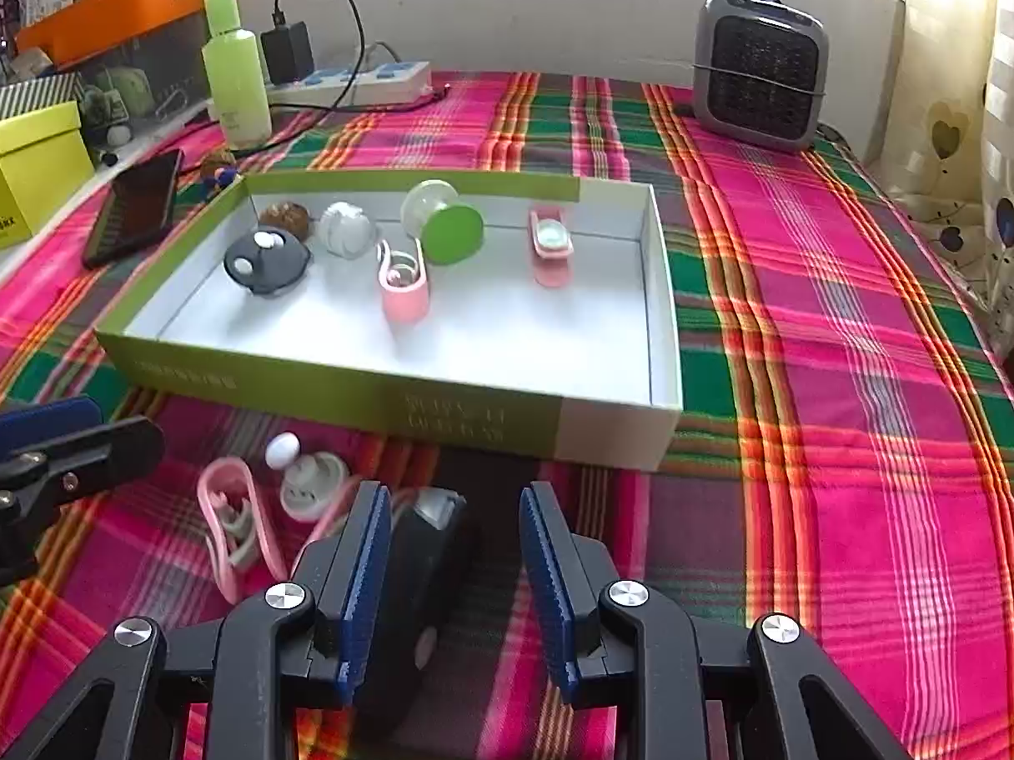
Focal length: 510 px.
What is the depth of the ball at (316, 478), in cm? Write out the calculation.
Physical size: about 2.6 cm
Endpoints: (284, 511), (339, 456)
Size in the image = sqrt((339 - 284)^2 + (511 - 456)^2) = 78 px
Depth = focal length * physical size / size in the image = 510 * 2.6 / 78 = 17.0 cm
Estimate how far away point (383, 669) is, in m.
0.115
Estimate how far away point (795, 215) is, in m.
0.282
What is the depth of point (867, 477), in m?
0.152
